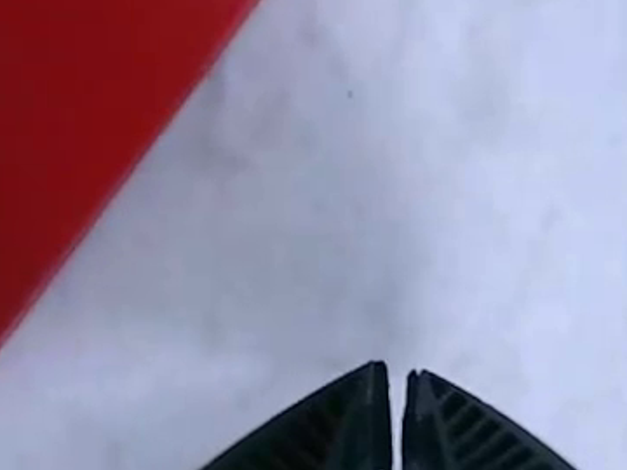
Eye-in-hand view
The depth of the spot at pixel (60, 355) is 13.5 centimeters.
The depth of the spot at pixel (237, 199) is 12.6 centimeters.
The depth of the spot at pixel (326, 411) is 11.4 centimeters.
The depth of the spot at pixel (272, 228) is 12.7 centimeters.
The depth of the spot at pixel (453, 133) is 12.0 centimeters.
